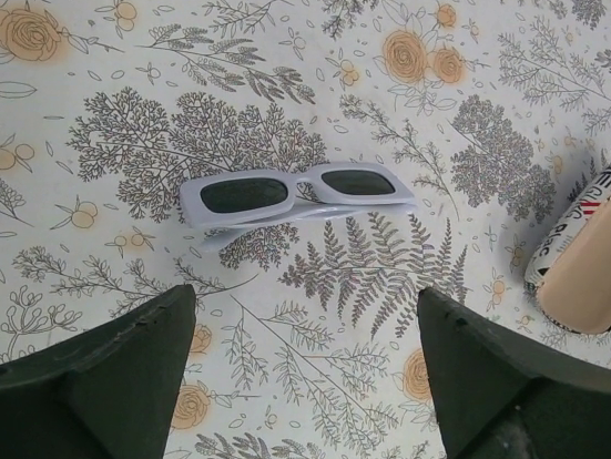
Is the surface at 257,247 more distant from the camera than 36 centimeters? Yes or no?
No.

I'd like the distance from the camera to the surface at 126,454. Measure in centimeters. No need to be exact. Just the number.
10

Depth estimate for the surface at 237,232, please. Measure in centimeters. No need to be exact. Just the number.
27

Not the pixel distance, the real one: how far is the surface at 237,232 from the surface at 337,322 (centimeters)? No need to be exact. Just the number.
9

In this picture, how far from the camera is the surface at 337,322 (centimeters)? No need to be exact. Just the number.
29

